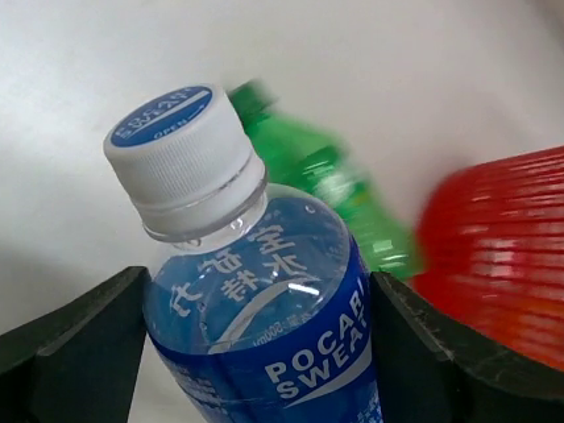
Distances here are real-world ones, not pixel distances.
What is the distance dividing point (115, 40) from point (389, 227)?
0.196 meters

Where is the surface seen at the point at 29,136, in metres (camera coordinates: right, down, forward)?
(-0.123, -0.037, 0.250)

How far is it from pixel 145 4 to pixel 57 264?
150 mm

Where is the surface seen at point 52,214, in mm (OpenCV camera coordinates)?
(-115, 1, 256)

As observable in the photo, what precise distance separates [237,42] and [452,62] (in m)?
0.239

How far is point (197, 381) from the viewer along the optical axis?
0.121 meters

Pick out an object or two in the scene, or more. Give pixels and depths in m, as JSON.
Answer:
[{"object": "blue-labelled bottle", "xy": [248, 299], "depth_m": 0.114}]

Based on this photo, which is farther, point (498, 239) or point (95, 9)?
point (498, 239)

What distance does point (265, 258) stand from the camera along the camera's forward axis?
0.391 ft

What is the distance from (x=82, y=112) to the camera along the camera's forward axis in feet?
0.874

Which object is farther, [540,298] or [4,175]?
[540,298]

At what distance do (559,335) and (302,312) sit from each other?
294 millimetres

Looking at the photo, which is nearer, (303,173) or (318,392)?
(318,392)

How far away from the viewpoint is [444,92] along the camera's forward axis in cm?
47.0

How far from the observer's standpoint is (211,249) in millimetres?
123

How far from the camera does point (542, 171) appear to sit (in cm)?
38.3

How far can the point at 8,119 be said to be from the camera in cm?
24.4

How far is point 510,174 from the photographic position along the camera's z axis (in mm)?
405
